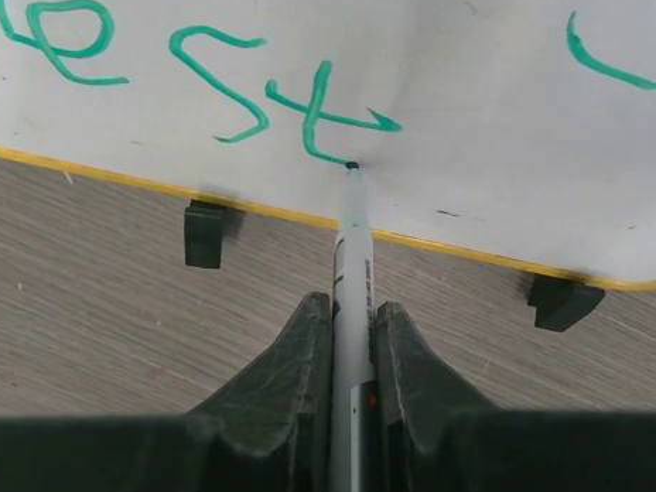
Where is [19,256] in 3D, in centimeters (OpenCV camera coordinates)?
(-12.3, 0.4, 25.3)

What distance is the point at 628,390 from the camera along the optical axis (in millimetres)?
273

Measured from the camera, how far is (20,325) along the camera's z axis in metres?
0.261

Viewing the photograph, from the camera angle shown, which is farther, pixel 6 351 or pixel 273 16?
pixel 6 351

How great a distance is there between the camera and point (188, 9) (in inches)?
5.16

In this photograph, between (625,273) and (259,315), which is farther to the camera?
(259,315)

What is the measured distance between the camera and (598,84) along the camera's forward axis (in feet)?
0.418

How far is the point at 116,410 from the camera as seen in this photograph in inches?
10.70

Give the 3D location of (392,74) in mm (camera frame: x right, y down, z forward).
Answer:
(15, -39, 137)

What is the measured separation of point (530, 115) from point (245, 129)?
0.077m

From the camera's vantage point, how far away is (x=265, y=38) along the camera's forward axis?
0.135 metres

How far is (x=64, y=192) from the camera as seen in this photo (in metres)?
0.246

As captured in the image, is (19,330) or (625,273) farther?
(19,330)

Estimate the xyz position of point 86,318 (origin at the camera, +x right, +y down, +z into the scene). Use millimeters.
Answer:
(-99, 30, 260)

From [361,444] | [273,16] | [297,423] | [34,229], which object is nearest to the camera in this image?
[297,423]

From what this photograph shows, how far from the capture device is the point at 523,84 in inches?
5.20

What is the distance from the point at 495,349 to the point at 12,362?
20.6cm

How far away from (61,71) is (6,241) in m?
0.115

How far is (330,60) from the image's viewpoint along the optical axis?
13.8cm

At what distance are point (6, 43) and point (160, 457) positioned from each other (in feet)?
0.496

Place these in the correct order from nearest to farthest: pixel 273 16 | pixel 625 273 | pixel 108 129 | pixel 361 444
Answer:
pixel 361 444 → pixel 273 16 → pixel 108 129 → pixel 625 273

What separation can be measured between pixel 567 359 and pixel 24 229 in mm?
235

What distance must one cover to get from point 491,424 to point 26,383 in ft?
0.902
